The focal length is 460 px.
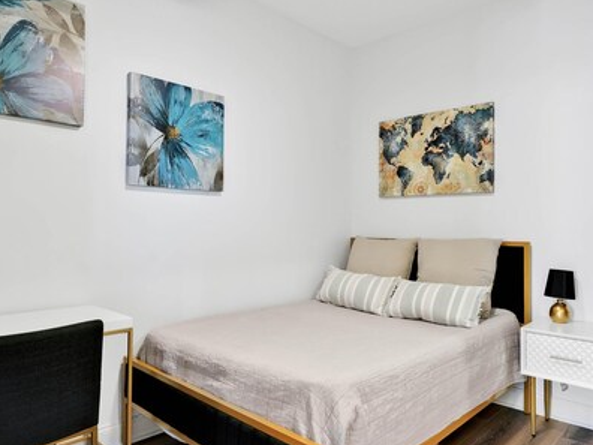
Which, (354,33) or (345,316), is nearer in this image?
(345,316)

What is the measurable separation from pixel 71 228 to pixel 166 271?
1.88 feet

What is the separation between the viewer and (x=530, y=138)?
2.86m

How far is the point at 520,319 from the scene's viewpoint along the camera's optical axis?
112 inches

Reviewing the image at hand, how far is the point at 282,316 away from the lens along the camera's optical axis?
2.78 m

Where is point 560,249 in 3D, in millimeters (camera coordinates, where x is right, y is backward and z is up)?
(1603, -2742, -164)

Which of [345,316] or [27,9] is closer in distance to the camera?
[27,9]

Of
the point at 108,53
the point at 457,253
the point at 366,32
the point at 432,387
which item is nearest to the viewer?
the point at 432,387

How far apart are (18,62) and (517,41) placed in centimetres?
283

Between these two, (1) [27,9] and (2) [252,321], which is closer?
(1) [27,9]

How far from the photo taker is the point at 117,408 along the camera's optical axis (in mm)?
2440

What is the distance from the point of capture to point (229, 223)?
2952 millimetres

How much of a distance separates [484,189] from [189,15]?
217 centimetres

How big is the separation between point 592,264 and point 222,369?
2.17 meters

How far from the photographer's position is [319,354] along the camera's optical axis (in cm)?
199

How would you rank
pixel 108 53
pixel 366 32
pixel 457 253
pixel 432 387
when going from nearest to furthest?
1. pixel 432 387
2. pixel 108 53
3. pixel 457 253
4. pixel 366 32

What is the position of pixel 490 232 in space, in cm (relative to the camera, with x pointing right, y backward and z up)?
(130, -303, -7)

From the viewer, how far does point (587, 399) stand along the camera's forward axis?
2621 mm

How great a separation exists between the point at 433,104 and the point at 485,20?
630 mm

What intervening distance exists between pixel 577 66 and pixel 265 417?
261 cm

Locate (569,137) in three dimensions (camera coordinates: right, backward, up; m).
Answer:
(1.64, -2.71, 0.51)

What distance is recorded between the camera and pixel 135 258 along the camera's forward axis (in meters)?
2.49

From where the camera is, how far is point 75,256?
2272 millimetres
